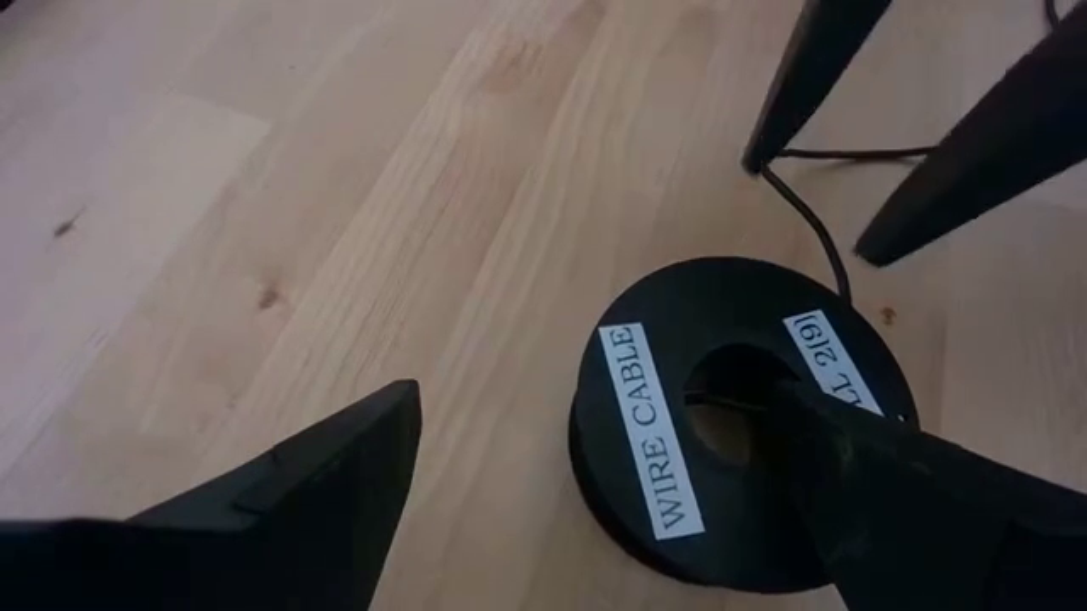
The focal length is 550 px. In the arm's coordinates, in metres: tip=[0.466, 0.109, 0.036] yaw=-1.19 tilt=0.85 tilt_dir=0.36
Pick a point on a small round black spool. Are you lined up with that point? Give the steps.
Small round black spool: pixel (710, 304)
Where the gripper would land, going straight down: (596, 410)
Error right in the picture ≈ 0.025 m
Error up in the picture ≈ 0.023 m
Picture right, in the arm's axes = (cos(yaw), sin(yaw)) = (cos(-1.19), sin(-1.19)) = (0.372, -0.928)
Picture up, in the arm's axes = (-sin(yaw), cos(yaw)) = (0.928, 0.372)
Move = error right · picture right + error up · picture up = 0.025 · (0.372, -0.928) + 0.023 · (0.928, 0.372) = (0.031, -0.015) m
New position = tip + move = (0.466, 0.109) + (0.031, -0.015) = (0.497, 0.094) m
Distance to move = √(0.031² + (-0.015)²) = 0.034 m
Lined up (within 0.02 m)? 0.034 ≥ 0.02, so no
